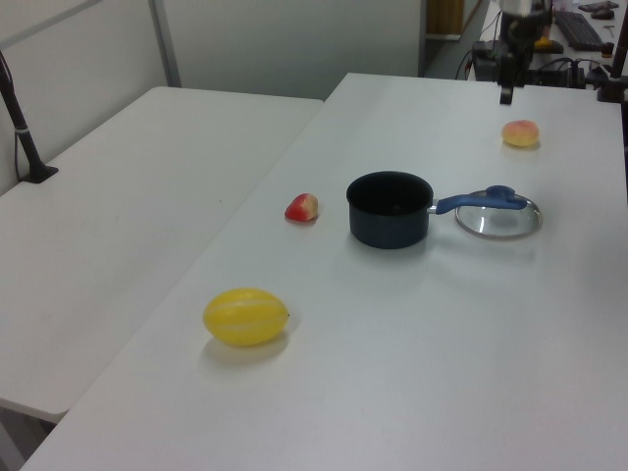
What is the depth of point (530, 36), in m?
1.078
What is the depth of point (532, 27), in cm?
106.9
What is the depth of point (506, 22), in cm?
108.3
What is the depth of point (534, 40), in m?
1.084
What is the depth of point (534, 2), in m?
1.036
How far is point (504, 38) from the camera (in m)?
1.101
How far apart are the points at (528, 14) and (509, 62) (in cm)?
8.6
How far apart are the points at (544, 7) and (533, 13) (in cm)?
2.1
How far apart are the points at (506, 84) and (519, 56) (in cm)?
5.7
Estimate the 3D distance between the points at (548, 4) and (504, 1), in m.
0.073
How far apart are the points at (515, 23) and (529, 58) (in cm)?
10.2
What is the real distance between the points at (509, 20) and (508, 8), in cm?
2.3
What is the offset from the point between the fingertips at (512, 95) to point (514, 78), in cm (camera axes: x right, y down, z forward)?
-1.9, -1.7, -7.0
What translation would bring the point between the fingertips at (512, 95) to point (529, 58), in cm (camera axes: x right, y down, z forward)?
2.1, -6.4, -3.4
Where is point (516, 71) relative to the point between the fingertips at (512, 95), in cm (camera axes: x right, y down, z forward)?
-1.6, -2.9, -7.0
